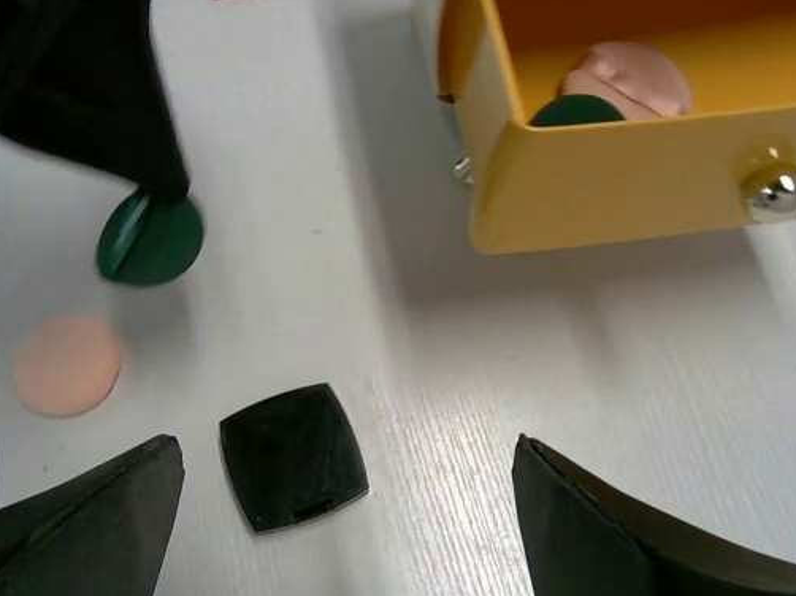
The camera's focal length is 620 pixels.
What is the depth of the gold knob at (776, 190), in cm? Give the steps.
Physical span ≈ 2.1 cm
Edges: (769, 166), (785, 219)
Apparent span = √((785 − 769)² + (219 − 166)²) = 55 px
Depth = focal length × physical span / apparent span = 620 × 2.1 / 55 = 23.7 cm
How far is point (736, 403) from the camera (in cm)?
35.4
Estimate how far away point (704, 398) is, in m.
0.355
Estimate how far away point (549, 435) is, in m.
0.346
